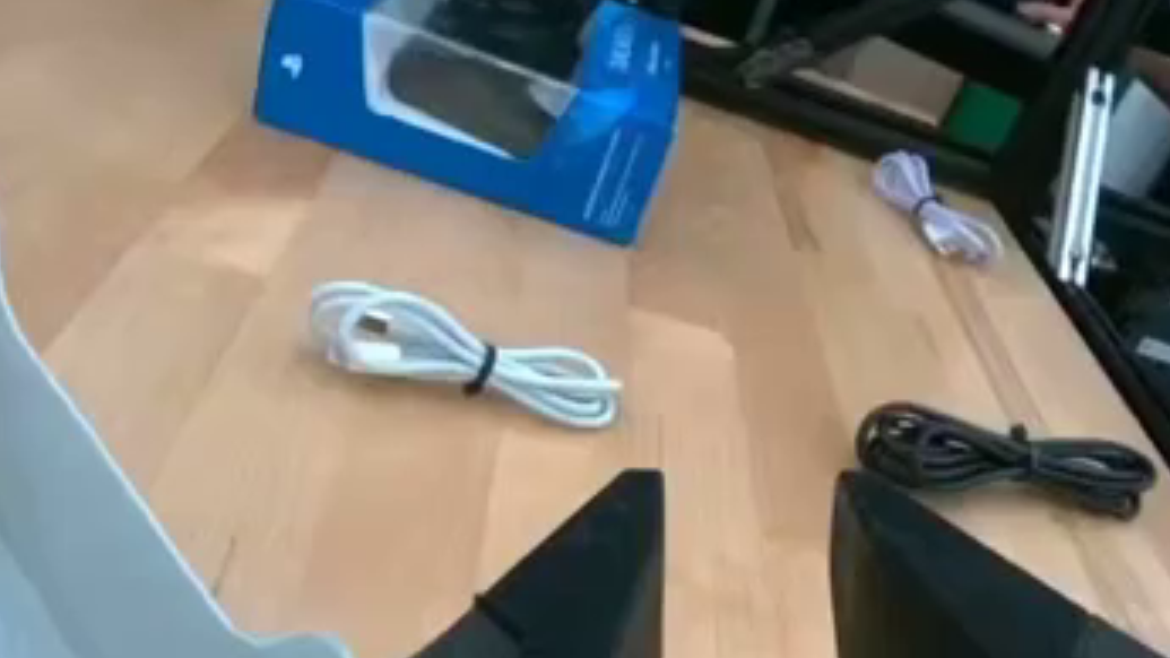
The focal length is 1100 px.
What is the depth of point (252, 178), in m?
0.479
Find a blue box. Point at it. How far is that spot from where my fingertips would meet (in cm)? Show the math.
Where the fingertips would meet: pixel (749, 524), depth ≈ 11.0 cm
Blue box: pixel (544, 144), depth ≈ 52.0 cm
Ahead = object depth − fingertip depth = 52.0 − 11.0 = 41.0 cm
Right of the fingertips ≈ -5.9 cm
Down from the fingertips ≈ -10.8 cm
Total distance = √(ahead² + right² + down²) = √(41.0² + (-5.9)² + (-10.8)²) = 42.8 cm
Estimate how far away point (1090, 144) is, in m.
0.755
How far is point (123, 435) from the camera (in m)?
0.327
